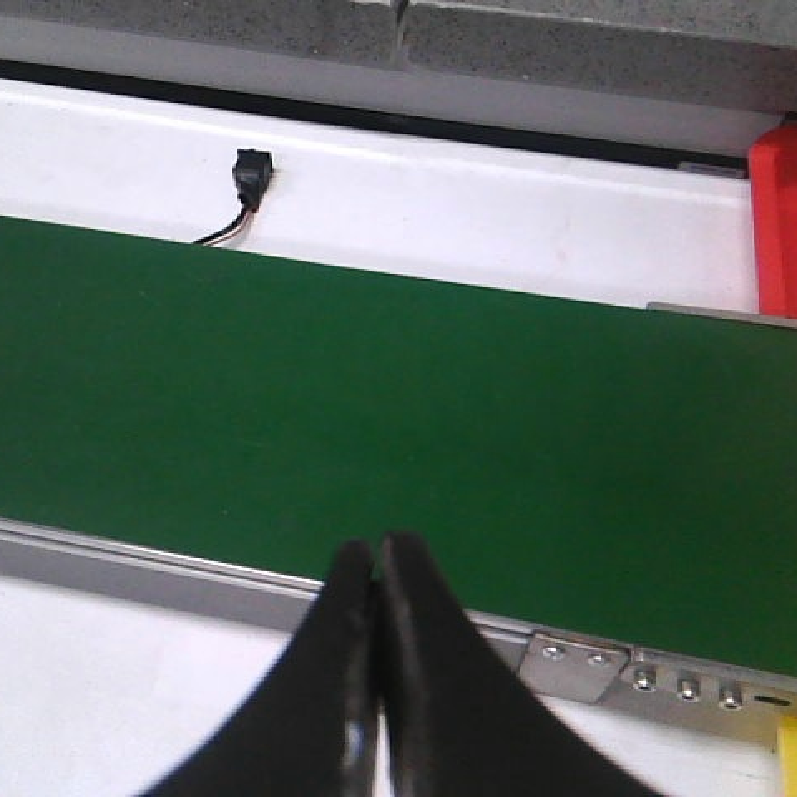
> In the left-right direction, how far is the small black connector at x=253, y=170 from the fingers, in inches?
3.1 inches left.
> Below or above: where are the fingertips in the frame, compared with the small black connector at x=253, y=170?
Below.
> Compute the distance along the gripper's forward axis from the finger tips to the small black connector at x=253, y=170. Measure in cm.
41.0 centimeters.
